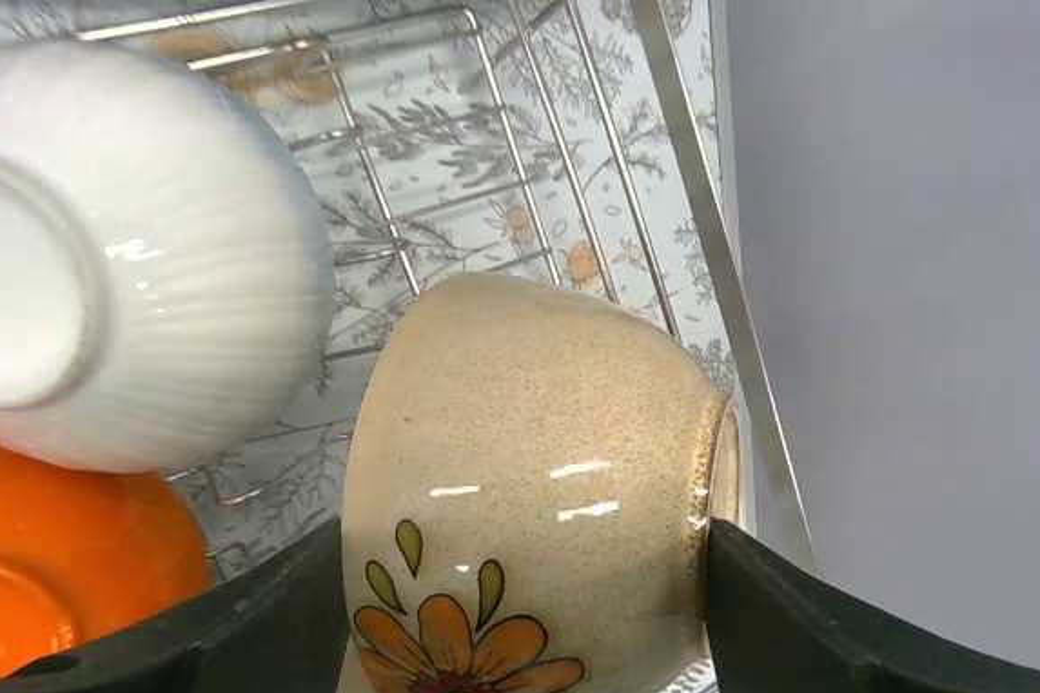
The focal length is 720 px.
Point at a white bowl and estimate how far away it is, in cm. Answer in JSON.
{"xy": [146, 285], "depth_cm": 15.9}
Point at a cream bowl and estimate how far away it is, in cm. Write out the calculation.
Location: (541, 467)
Opposite edges: (345, 484), (706, 533)
Span in the image = √((706 − 345)² + (533 − 484)²) = 364 px
Actual span ≈ 7.0 cm
Distance from the camera = focal length × actual span / span in the image = 720 × 7.0 / 364 = 13.8 cm
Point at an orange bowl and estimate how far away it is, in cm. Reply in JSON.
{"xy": [69, 557], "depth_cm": 19.5}
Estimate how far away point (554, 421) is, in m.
0.134
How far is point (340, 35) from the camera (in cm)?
28.6
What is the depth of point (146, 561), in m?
0.213
